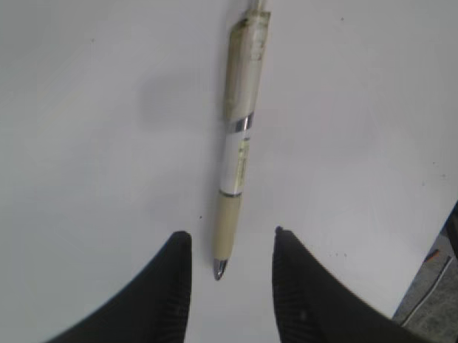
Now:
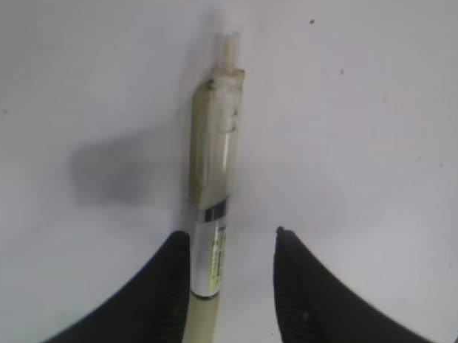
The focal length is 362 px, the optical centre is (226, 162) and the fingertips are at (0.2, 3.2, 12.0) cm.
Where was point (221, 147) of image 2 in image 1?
[250, 72]
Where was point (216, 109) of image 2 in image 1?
[248, 41]
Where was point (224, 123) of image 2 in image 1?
[253, 52]
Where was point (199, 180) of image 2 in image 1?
[230, 101]
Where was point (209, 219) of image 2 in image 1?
[238, 129]
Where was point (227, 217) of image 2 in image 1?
[251, 131]
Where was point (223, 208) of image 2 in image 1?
[249, 121]
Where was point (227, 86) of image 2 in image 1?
[257, 23]
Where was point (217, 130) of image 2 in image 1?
[248, 58]
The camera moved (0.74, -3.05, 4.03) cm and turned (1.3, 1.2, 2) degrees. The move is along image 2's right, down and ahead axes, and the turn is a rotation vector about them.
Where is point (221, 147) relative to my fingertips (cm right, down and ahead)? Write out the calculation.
Match in image 1: (250, 72)
Lens distortion: small
Without the rotation = (250, 72) rotated by (-1.3, -1.2, -2) degrees = (239, 80)
Shift in y = 80 - 147 = -67 px
Pixels from centre = 80 - 162 = -82 px
Depth = (focal length × move down - pixels from centre × move ahead) / shift = (362 × (-3.05) - (-82) × 4.03) / (-67) = (-1104.1 - (-330.46)) / (-67) = -773.64 / (-67) = 11.5 cm
Right of the camera = (x - centre x) × depth / focal length = (221 - 226) × 11.5 / 362 = -0.2 cm
Down from the camera = (y - centre y) × depth / focal length = (147 - 162) × 11.5 / 362 = -0.5 cm
Offset = (right, down, depth) - fingertips = (-0.2, -0.5, 11.5) - (0.2, 3.2, 12.0) = (-0.4, -3.7, -0.5) cm
Between the fingers? no
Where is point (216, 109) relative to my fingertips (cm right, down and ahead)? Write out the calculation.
Match in image 1: (248, 41)
Lens distortion: small
Without the rotation = (248, 41) rotated by (-1.3, -1.2, -2) degrees = (236, 50)
Shift in y = 50 - 109 = -59 px
Pixels from centre = 50 - 162 = -112 px
Depth = (focal length × move down - pixels from centre × move ahead) / shift = (362 × (-3.05) - (-112) × 4.03) / (-59) = (-1104.1 - (-451.36)) / (-59) = -652.74 / (-59) = 11.1 cm
Right of the camera = (x - centre x) × depth / focal length = (216 - 226) × 11.1 / 362 = -0.3 cm
Down from the camera = (y - centre y) × depth / focal length = (109 - 162) × 11.1 / 362 = -1.6 cm
Offset = (right, down, depth) - fingertips = (-0.3, -1.6, 11.1) - (0.2, 3.2, 12.0) = (-0.5, -4.8, -0.9) cm
Between the fingers? no
